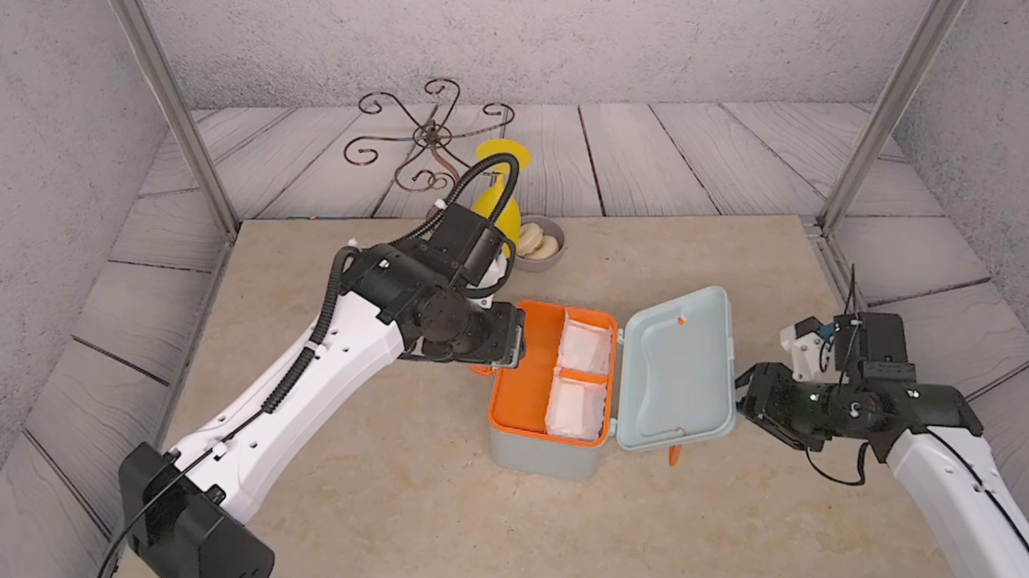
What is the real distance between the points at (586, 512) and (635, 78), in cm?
68.1
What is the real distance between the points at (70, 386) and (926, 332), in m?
1.233
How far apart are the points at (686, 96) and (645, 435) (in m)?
0.585
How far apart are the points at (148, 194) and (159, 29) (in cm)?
25.1
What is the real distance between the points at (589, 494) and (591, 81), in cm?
64.7
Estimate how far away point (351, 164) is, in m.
0.860
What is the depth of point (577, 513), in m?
0.876
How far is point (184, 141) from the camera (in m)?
1.090
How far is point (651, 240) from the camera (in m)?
1.210
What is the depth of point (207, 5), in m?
0.942
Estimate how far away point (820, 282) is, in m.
1.155
